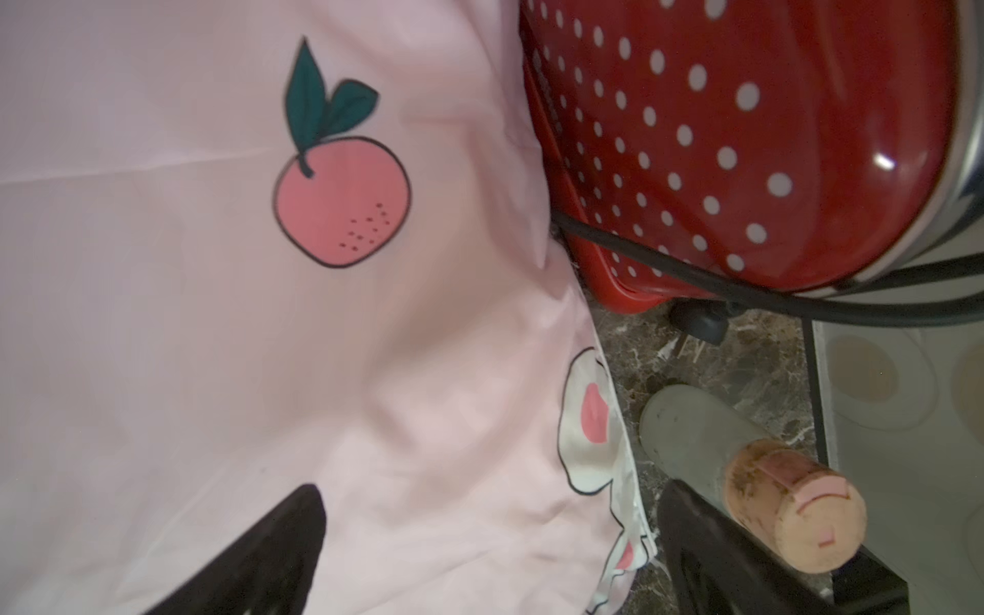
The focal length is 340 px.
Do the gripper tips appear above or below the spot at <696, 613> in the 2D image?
Above.
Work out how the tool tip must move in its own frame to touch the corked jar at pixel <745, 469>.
5.4 inches to the right, then 2.7 inches down, then 2.7 inches forward.
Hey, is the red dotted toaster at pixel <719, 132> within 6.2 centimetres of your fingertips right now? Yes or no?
No.
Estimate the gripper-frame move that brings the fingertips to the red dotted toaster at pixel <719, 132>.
2.7 inches to the right, then 3.4 inches up, then 2.1 inches forward.
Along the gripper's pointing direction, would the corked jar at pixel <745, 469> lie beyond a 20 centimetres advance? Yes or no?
No.
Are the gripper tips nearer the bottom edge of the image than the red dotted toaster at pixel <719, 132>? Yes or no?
Yes.
